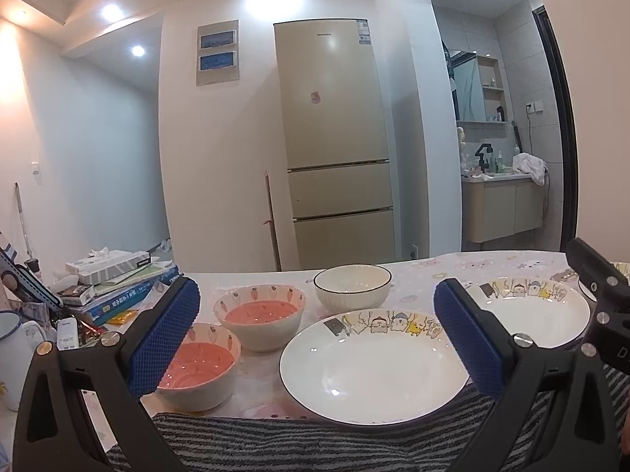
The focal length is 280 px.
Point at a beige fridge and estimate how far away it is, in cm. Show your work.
Pixel: (339, 183)
Opposite edges: (285, 147), (385, 137)
Apparent size = sqrt((385 - 285)^2 + (147 - 137)^2) = 100 px
Actual size: about 51.1 cm
Distance = focal length * actual size / apparent size = 280 * 51.1 / 100 = 143.1 cm
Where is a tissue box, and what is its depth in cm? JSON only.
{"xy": [94, 269], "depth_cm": 43.1}
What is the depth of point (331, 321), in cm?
34.2
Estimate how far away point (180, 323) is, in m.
0.087
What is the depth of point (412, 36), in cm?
141.7
